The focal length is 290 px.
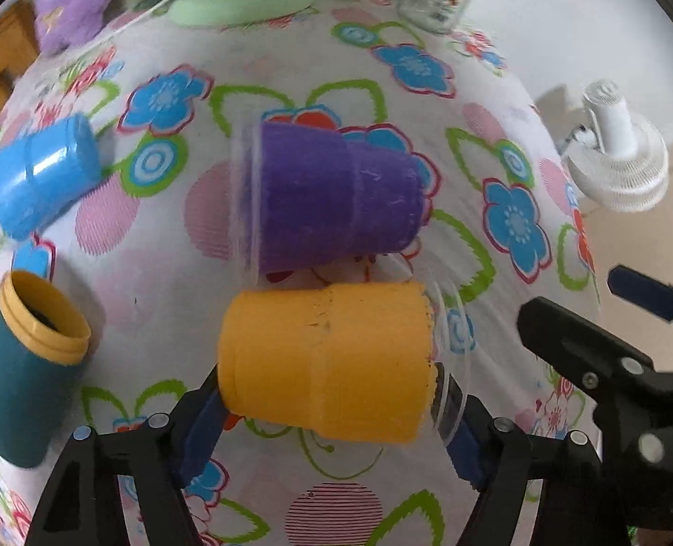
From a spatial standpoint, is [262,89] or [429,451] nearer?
[429,451]

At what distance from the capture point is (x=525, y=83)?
28.2 centimetres

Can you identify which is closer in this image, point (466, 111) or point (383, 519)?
point (383, 519)

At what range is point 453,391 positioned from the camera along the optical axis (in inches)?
3.42

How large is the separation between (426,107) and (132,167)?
0.233 m

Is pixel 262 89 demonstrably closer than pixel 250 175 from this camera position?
No

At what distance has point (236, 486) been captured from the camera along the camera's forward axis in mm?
122

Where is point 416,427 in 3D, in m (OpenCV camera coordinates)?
(0.027, 0.052, 0.085)

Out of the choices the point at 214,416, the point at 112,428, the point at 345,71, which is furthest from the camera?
the point at 345,71

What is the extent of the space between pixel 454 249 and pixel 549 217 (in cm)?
13.1

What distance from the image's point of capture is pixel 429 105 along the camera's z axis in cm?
21.1

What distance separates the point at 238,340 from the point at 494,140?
26.5 centimetres

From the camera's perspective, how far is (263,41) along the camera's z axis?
20.0cm

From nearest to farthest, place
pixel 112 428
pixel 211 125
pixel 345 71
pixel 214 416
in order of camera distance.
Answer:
pixel 214 416
pixel 112 428
pixel 211 125
pixel 345 71

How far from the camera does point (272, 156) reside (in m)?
0.090

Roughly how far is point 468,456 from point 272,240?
0.091 metres

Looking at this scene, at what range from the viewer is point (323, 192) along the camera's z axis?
98 millimetres

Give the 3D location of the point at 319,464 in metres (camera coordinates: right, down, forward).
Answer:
(-0.009, 0.105, 0.134)

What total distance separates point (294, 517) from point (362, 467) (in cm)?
5.3

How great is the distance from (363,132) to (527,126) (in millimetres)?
212

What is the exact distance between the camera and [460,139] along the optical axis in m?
0.208

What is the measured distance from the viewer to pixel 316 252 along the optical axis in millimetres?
106

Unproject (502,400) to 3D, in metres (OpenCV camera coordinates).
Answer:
(0.115, 0.086, 0.162)
